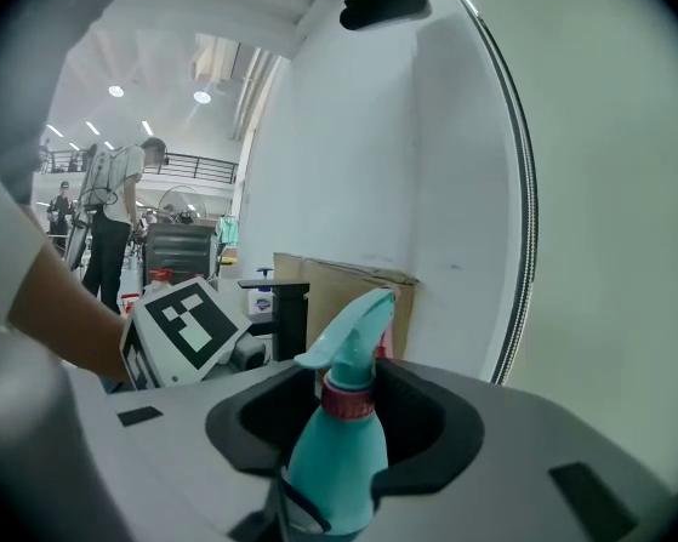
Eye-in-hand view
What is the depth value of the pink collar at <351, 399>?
approximately 0.085 m
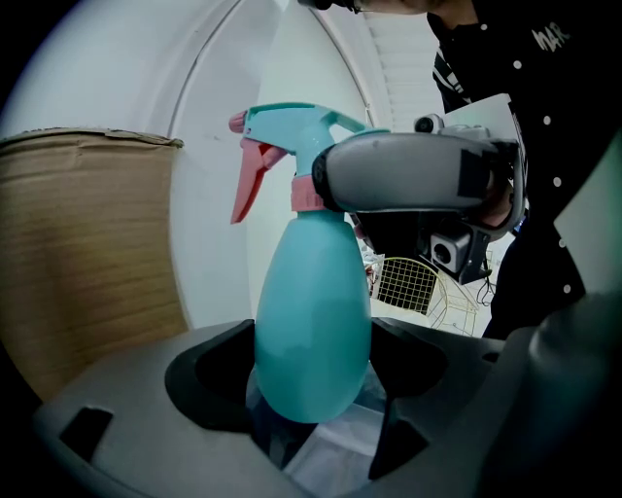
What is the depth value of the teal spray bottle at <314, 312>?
approximately 0.057 m
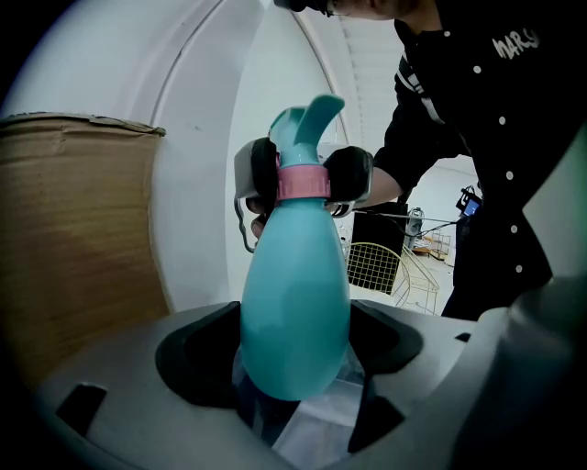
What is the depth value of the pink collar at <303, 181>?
approximately 0.061 m
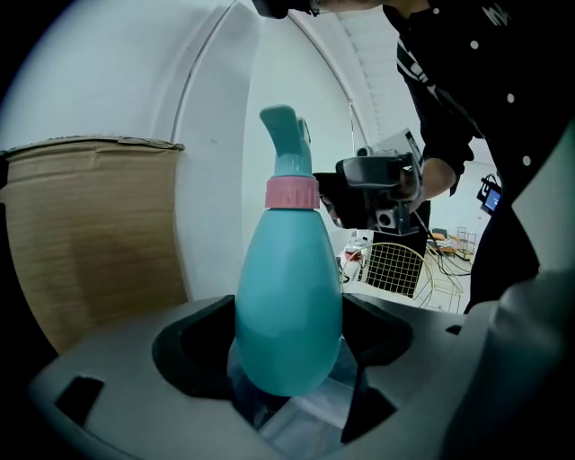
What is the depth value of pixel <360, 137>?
approximately 1.977 m
